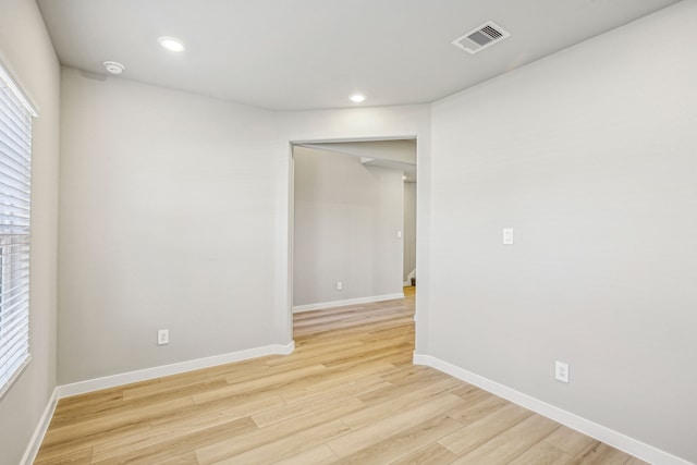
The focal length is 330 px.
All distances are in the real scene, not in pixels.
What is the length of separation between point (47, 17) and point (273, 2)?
135cm

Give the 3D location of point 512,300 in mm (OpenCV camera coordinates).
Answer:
(1239, 510, 2523)

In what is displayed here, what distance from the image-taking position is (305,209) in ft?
17.3

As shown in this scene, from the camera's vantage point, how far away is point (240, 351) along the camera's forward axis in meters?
3.23

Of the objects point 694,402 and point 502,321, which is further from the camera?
point 502,321

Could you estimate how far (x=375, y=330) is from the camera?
4.25 m

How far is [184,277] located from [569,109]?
10.6 feet

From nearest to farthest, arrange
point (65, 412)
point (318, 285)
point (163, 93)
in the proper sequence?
point (65, 412) → point (163, 93) → point (318, 285)

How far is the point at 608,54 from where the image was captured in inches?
80.0

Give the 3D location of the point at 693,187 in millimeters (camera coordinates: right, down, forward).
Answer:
(1777, -230, 1722)

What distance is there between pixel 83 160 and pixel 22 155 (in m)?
0.95

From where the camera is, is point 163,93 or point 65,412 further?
point 163,93

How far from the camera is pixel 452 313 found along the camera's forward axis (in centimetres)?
298

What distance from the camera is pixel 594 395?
207 cm

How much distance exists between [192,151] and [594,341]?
3375mm

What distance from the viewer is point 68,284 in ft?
8.21

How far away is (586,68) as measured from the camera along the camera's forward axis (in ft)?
6.97

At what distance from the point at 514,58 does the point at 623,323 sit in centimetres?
186

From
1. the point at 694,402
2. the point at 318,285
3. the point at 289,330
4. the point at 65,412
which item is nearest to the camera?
the point at 694,402

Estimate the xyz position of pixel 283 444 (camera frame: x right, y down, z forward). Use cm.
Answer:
(-38, 125, 197)

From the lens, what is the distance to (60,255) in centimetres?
247

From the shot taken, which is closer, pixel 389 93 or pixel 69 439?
pixel 69 439

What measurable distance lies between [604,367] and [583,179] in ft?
3.83
